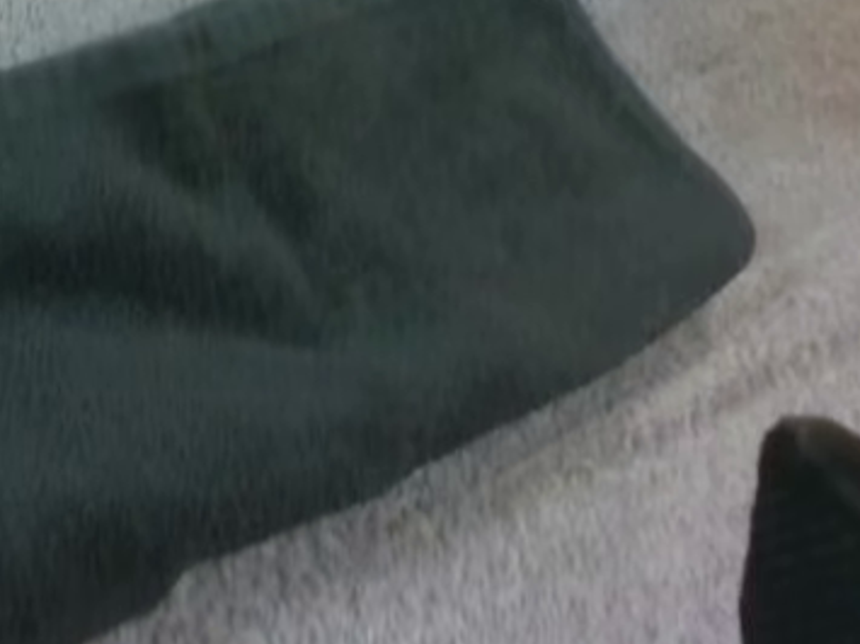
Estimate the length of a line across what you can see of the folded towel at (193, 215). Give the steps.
Real size: about 13.1 cm
Edge pixels: (104, 40), (343, 506)
Apparent size = sqrt((343 - 104)^2 + (506 - 40)^2) = 524 px
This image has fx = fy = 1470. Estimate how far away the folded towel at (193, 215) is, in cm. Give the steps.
Depth = focal length * real size / apparent size = 1470 * 13.1 / 524 = 36.8 cm
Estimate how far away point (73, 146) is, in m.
0.366
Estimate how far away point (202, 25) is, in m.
0.397
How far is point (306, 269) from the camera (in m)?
0.379
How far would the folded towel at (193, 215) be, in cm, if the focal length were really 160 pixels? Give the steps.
Depth = focal length * real size / apparent size = 160 * 13.1 / 524 = 4.0 cm
